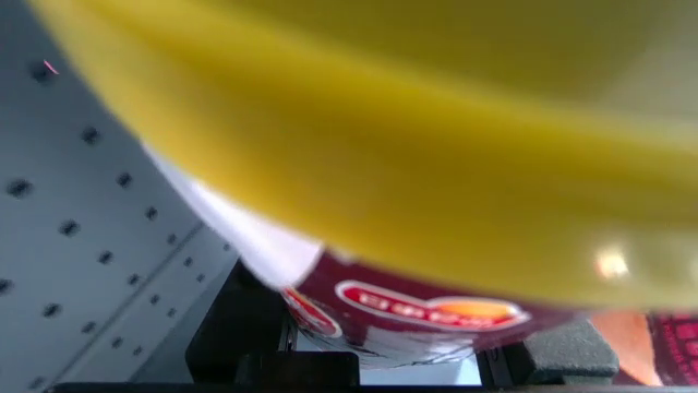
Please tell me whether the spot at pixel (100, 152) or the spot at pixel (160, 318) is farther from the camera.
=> the spot at pixel (160, 318)
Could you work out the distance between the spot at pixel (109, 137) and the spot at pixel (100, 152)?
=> around 6mm
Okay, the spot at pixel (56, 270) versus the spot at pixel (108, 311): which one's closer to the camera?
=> the spot at pixel (56, 270)
